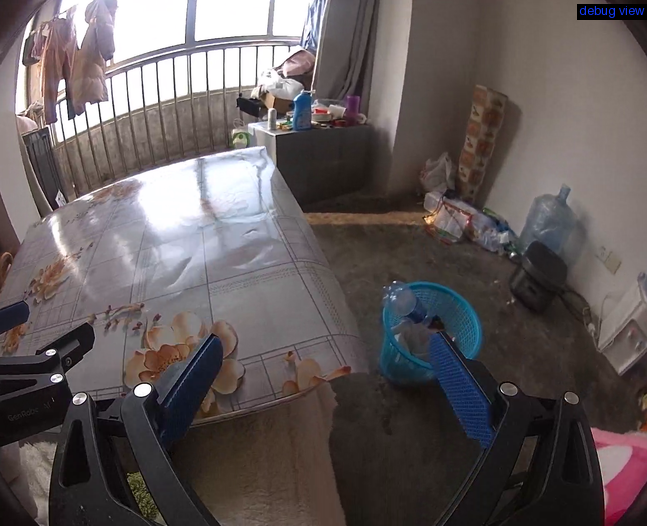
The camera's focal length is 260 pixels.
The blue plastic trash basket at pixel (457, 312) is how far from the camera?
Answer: 595 mm
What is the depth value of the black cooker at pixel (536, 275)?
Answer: 745 mm
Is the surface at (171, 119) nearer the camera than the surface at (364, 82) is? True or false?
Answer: False
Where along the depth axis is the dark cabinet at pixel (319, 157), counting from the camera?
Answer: 1179 mm
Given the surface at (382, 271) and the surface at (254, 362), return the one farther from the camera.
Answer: The surface at (382, 271)
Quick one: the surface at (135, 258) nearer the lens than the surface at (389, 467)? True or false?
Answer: True
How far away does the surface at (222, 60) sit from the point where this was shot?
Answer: 1574 mm
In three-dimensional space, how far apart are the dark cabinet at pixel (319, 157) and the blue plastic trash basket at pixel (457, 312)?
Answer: 944 mm
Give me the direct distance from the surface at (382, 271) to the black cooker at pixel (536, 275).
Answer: 642 mm
